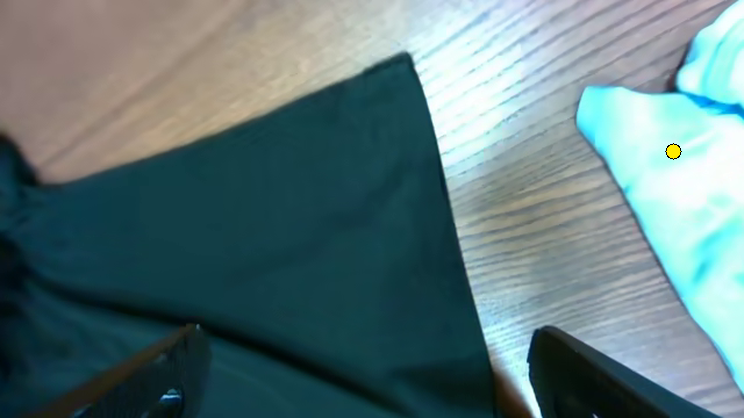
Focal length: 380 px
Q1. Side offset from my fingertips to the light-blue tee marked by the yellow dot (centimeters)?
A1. Estimate: 17.1 cm to the right.

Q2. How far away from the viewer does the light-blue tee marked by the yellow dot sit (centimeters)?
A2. Estimated at 21.0 cm.

